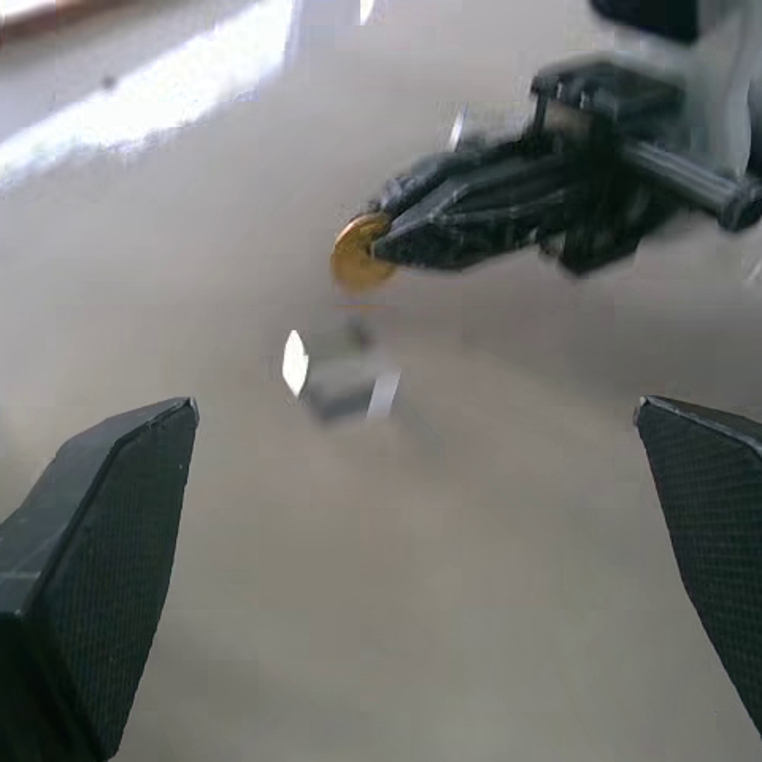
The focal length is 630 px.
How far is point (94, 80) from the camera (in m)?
0.320
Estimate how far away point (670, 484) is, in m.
0.094
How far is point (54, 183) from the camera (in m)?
0.263
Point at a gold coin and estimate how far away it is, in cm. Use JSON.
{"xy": [357, 270], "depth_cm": 18.9}
